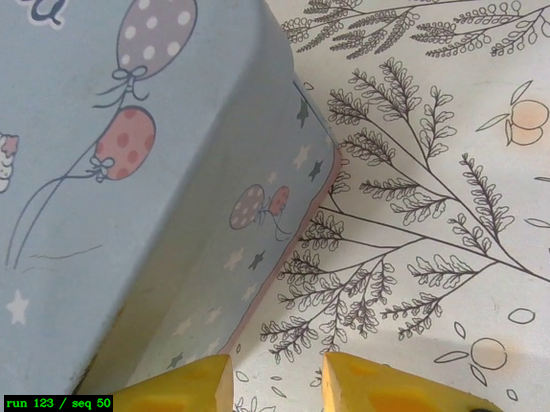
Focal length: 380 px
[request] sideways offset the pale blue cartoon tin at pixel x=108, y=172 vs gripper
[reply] left by 2.9cm
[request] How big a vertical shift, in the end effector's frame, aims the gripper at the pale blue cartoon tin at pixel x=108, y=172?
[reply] up by 5.4cm
